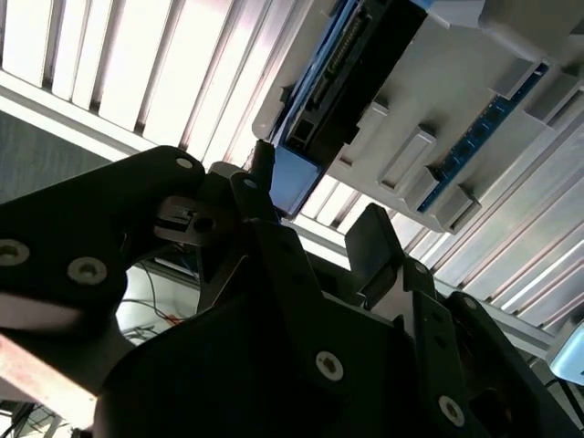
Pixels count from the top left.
Distance of pixel (x=124, y=123) from the lens? Use cm.

31.1 centimetres

Please estimate how far pixel (x=182, y=384) lies from pixel (x=128, y=22). Use cm.

29.1 centimetres

Identify whichever of pixel (x=128, y=22) and pixel (x=23, y=395) lies farther from the camera.

Pixel (x=128, y=22)

Nearer to camera: pixel (x=434, y=161), or pixel (x=182, y=384)?

Pixel (x=182, y=384)

